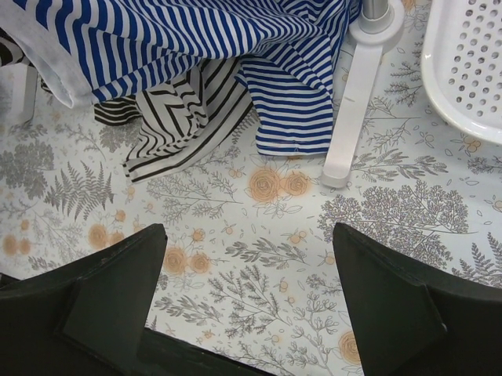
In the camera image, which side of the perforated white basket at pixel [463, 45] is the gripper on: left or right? Left
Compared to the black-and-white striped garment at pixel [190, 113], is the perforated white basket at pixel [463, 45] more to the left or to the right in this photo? Right
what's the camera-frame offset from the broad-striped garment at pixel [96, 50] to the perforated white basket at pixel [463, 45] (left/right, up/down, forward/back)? 0.315m right, 0.068m up, 0.133m forward
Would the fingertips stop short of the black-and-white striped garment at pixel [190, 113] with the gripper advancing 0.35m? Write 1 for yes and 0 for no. 0
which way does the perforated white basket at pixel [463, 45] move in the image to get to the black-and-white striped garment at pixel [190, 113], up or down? Down
